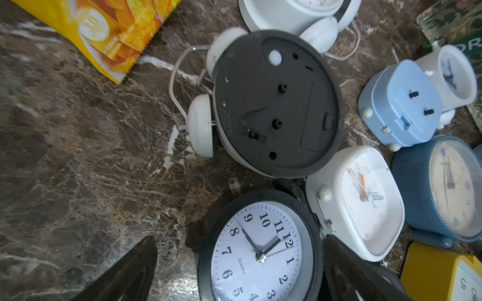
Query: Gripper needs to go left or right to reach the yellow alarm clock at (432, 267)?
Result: right
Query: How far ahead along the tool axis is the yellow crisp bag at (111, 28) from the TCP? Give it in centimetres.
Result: 10.0 cm
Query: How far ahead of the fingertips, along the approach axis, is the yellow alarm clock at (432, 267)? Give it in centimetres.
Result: 5.3 cm
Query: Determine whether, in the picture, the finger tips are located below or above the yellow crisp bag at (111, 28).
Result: below
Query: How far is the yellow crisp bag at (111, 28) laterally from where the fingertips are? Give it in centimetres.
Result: 10.3 cm to the left
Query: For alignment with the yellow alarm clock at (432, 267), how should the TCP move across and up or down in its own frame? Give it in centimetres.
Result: 22.3 cm to the right and 11.1 cm down
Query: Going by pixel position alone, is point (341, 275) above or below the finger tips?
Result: below
